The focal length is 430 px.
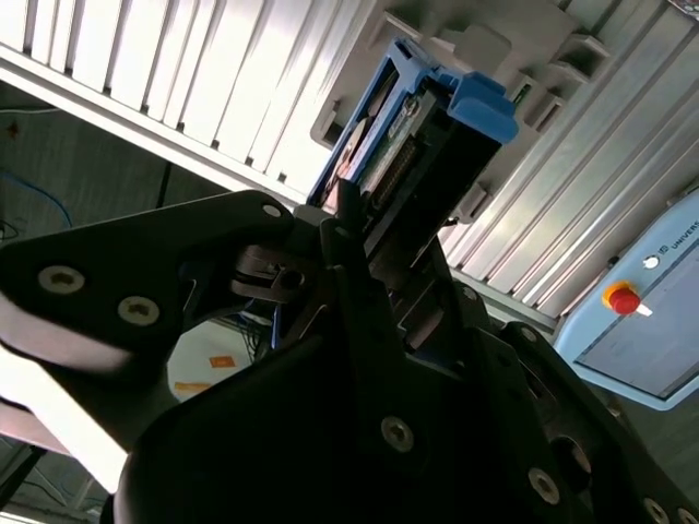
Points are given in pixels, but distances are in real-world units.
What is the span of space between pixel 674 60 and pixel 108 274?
519 millimetres

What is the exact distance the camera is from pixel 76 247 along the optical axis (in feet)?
0.248

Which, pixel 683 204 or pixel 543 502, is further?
pixel 683 204

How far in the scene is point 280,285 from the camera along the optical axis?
0.361ft

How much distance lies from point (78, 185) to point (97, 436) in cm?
160.8

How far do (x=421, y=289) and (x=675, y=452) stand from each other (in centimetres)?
244.3

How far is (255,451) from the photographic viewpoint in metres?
0.061

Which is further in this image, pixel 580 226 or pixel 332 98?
pixel 580 226

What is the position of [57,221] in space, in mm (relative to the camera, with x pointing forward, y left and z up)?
(1477, 1003, 133)

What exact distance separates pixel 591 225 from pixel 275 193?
0.365m

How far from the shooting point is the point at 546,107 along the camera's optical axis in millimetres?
405

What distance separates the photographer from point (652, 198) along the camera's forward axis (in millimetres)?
475

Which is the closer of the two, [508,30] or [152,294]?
[152,294]

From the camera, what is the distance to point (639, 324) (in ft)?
1.700

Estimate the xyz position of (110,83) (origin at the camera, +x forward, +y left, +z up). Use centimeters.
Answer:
(44.3, 24.5, 18.2)

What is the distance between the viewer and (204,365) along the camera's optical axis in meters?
1.585

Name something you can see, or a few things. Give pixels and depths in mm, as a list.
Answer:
- disk (437, 131): 121 mm

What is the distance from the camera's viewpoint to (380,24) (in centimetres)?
39.4
